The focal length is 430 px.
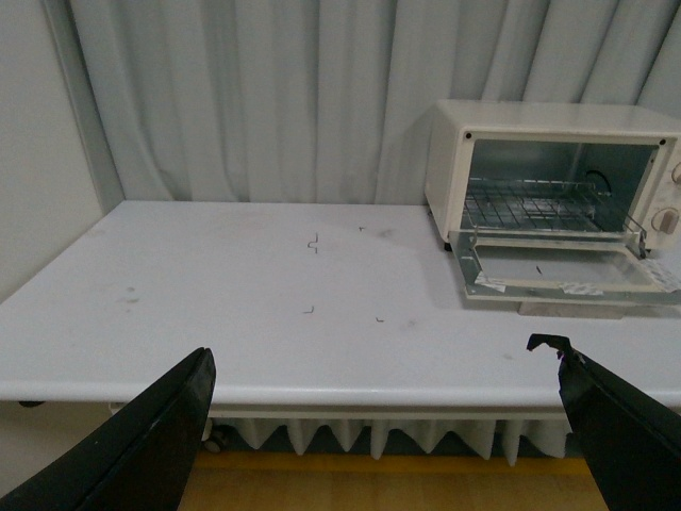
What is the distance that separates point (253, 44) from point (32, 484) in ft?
2.385

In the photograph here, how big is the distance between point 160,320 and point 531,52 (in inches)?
27.36

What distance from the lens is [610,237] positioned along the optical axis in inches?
23.45

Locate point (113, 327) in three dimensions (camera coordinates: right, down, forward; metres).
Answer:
(-0.274, 0.079, 0.509)

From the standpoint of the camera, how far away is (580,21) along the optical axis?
0.654 m

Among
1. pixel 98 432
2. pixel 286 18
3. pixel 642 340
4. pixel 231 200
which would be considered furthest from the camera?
pixel 231 200

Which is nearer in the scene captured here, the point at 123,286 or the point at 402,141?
the point at 123,286

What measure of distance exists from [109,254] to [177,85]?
0.992 ft

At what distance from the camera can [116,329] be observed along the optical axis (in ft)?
1.658

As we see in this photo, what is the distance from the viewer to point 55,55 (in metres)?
0.643

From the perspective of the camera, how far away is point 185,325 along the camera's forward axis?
51.5 centimetres

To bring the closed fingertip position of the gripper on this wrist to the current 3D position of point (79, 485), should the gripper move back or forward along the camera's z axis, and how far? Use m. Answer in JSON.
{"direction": "back", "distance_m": 0.040}

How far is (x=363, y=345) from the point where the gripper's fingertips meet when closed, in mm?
391

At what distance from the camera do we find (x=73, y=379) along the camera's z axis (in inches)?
17.20

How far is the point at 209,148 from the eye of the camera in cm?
76.4

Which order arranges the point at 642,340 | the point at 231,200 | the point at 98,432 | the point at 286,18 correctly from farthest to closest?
the point at 231,200 → the point at 286,18 → the point at 642,340 → the point at 98,432

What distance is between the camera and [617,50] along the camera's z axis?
2.184ft

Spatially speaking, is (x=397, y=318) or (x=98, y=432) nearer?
(x=98, y=432)

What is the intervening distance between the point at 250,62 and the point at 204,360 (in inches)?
27.42

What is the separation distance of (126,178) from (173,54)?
246 millimetres

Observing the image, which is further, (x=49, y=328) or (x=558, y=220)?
(x=558, y=220)

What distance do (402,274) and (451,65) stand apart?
35.5 centimetres

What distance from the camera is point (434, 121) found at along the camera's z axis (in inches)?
27.82

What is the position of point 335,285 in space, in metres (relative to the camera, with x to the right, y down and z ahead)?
(-0.006, 0.034, 0.592)

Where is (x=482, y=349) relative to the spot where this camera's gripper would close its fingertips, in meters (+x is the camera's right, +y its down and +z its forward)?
(0.153, 0.079, 0.380)

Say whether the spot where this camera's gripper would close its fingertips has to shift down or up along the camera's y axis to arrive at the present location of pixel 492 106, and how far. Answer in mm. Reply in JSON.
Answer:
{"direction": "up", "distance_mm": 269}

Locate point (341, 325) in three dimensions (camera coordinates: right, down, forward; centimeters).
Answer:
(0.1, 7.7, 51.7)
